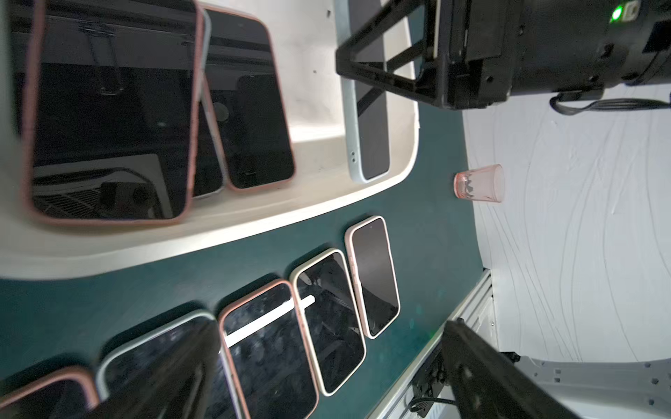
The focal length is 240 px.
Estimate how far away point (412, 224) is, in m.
0.41
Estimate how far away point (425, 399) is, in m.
0.39
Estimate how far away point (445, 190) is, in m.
0.48
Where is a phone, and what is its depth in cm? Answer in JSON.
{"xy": [367, 237], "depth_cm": 32.6}
